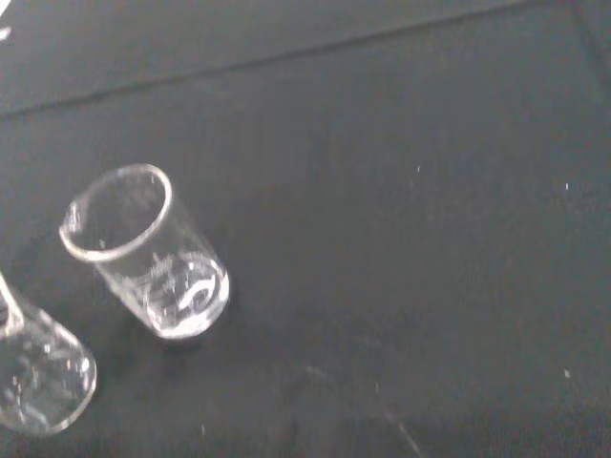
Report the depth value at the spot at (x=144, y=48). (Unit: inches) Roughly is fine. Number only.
25
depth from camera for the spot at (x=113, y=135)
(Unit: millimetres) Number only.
554
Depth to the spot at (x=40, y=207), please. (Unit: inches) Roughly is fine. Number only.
20
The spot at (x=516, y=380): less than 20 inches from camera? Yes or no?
yes
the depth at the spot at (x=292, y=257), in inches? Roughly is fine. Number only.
16
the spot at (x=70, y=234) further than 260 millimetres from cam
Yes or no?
yes
